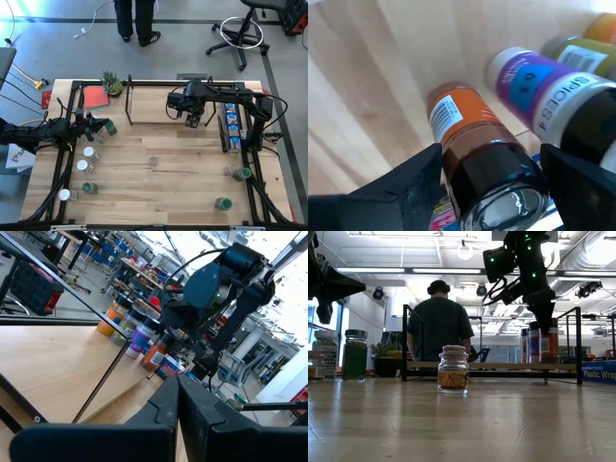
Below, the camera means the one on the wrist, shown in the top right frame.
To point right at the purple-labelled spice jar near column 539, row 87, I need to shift 3.0 centimetres right and 2.8 centimetres up.
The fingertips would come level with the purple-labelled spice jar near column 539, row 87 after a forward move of 3.0 centimetres.
